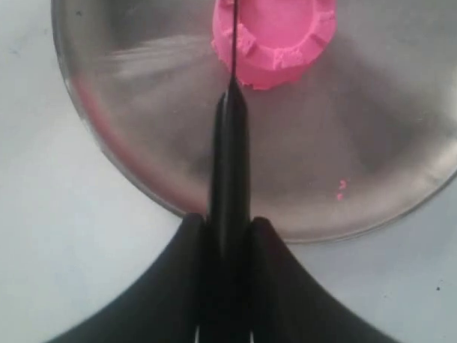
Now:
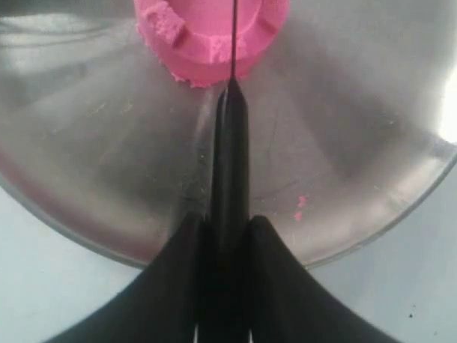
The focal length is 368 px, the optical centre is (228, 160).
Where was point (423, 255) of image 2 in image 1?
[451, 234]
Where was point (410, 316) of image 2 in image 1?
[438, 289]
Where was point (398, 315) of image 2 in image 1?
[429, 286]
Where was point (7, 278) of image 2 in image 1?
[110, 241]
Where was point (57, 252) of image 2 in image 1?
[147, 222]
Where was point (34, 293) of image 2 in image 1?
[129, 254]
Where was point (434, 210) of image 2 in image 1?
out of view
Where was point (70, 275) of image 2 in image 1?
[157, 240]
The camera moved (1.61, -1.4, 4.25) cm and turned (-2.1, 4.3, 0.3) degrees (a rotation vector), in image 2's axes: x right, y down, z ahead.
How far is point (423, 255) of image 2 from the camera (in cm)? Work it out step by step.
In image 1: (451, 234)
Lens distortion: small
Without the rotation = (451, 234) rotated by (2.1, -4.3, -0.3) degrees = (414, 216)
Disparity in y = 216 - 255 = -39 px
Pixels from centre = 216 - 160 = 56 px
Depth = (focal length · move down - pixels from centre · move ahead) / disparity = (368 · (-1.4) - 56 · 4.25) / (-39) = (-515.2 - 238) / (-39) = -753.2 / (-39) = 19.3 cm
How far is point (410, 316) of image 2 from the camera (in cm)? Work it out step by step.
In image 1: (438, 289)
Lens distortion: small
Without the rotation = (438, 289) rotated by (2.1, -4.3, -0.3) degrees = (401, 268)
Disparity in y = 268 - 316 = -48 px
Pixels from centre = 268 - 160 = 108 px
Depth = (focal length · move down - pixels from centre · move ahead) / disparity = (368 · (-1.4) - 108 · 4.25) / (-48) = (-515.2 - 459) / (-48) = -974.2 / (-48) = 20.3 cm
